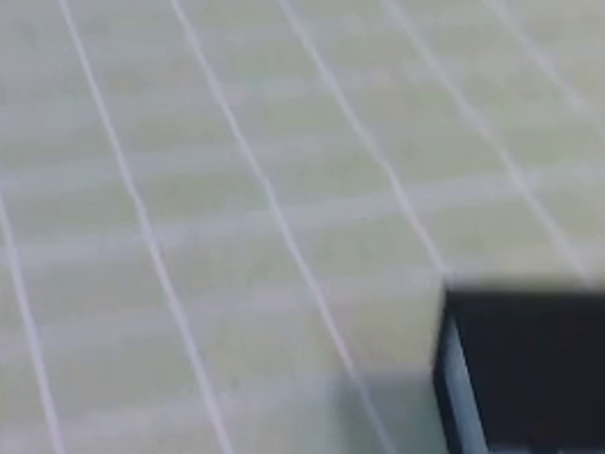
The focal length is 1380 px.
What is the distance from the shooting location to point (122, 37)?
1.919 ft

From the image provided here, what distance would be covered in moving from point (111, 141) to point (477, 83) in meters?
0.156

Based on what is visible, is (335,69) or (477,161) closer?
(477,161)

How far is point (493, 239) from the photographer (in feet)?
1.631

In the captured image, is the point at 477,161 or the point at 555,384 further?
the point at 477,161

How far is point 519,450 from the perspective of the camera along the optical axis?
0.374 m

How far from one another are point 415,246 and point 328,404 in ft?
0.274

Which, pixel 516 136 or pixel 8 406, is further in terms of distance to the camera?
pixel 516 136

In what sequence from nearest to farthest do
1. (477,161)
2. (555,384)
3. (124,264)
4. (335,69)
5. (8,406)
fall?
(555,384), (8,406), (124,264), (477,161), (335,69)

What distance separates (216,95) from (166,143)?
0.039 m

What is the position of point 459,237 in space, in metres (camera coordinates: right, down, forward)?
(0.056, 0.004, 0.497)

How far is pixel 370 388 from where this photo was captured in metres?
0.437

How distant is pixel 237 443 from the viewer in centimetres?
41.6

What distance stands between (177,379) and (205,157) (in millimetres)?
116

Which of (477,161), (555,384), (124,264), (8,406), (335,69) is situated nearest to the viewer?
(555,384)

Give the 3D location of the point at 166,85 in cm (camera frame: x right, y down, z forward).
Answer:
(-5.5, -5.7, 55.8)

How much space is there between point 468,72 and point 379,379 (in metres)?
0.186

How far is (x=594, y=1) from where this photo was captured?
0.632 metres

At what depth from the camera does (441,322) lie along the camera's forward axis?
1.372 feet

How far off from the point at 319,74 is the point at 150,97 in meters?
0.073

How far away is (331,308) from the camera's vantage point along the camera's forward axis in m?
0.464

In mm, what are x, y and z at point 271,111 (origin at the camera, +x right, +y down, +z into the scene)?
(-12, -46, 550)

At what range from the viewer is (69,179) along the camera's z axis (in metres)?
0.507
